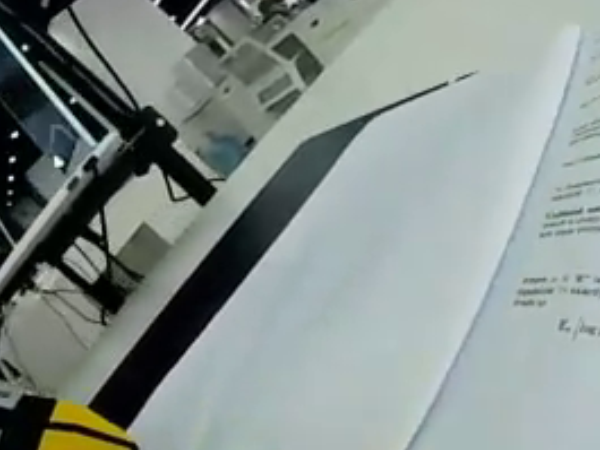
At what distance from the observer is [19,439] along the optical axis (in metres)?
0.180

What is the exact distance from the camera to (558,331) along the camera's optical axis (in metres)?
0.102

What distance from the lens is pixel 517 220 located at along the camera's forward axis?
0.475ft

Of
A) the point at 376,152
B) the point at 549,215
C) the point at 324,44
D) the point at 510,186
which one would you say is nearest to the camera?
the point at 549,215

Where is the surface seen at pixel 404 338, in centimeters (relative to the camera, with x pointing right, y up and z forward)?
(3.3, -3.4, 14.3)

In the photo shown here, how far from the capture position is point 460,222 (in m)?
0.169

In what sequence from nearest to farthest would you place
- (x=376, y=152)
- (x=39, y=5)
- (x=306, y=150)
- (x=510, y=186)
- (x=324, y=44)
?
(x=510, y=186) → (x=376, y=152) → (x=306, y=150) → (x=324, y=44) → (x=39, y=5)

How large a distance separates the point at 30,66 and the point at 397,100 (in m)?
0.337

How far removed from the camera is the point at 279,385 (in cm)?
17.1

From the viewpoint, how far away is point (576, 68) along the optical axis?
7.22 inches

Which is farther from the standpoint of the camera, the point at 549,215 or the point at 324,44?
the point at 324,44

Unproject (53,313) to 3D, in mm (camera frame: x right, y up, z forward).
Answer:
(-915, -314, 1593)

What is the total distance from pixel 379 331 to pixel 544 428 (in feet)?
0.245

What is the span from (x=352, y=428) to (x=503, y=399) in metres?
0.047

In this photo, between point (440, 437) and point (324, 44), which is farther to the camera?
point (324, 44)

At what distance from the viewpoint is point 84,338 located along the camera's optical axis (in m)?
1.584

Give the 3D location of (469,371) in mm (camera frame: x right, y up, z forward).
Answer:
(44, -36, 113)

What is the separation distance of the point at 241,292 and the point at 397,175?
0.111 meters

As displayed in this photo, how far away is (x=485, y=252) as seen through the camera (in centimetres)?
14.5

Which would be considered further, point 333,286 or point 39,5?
point 39,5

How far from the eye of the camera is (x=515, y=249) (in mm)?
136

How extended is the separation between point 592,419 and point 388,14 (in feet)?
2.498

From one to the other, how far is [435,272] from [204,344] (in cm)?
14.7
